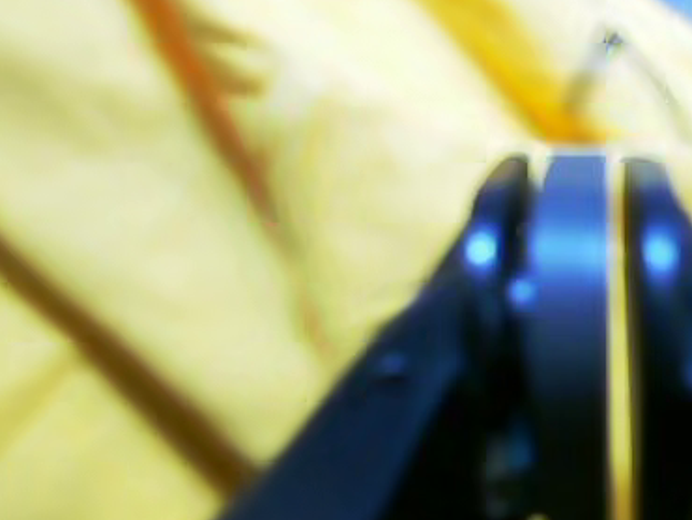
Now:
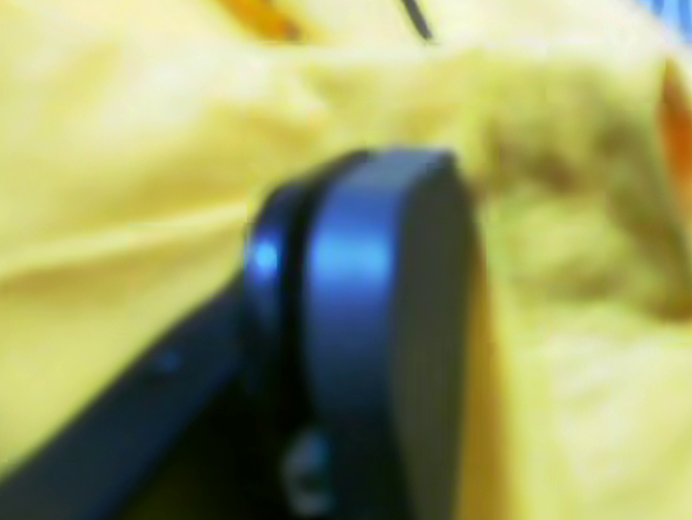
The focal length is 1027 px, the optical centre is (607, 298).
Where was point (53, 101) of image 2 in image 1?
[435, 184]
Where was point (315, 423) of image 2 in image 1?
moved
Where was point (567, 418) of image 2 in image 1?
out of view
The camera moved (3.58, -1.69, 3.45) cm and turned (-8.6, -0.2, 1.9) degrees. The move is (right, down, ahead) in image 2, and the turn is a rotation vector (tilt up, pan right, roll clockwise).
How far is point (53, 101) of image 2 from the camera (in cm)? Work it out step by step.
Same point in image 1: (435, 184)
Lens distortion: small
Without the rotation = (435, 184) rotated by (8.6, 0.2, -1.9) degrees = (428, 30)
Shift in x = 428 − 53 = 375 px
Pixels from centre = 428 − 607 = -179 px
Depth = (focal length × move right − pixels from centre × move ahead) / shift = (1027 × 3.58 − (-179) × 3.45) / 375 = (3676.66 − (-617.55)) / 375 = 4294.21 / 375 = 11.5 cm
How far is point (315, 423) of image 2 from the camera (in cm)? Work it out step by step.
Same point in image 1: it moved, so can't triangulate
Estimated depth ≈ 8.7 cm
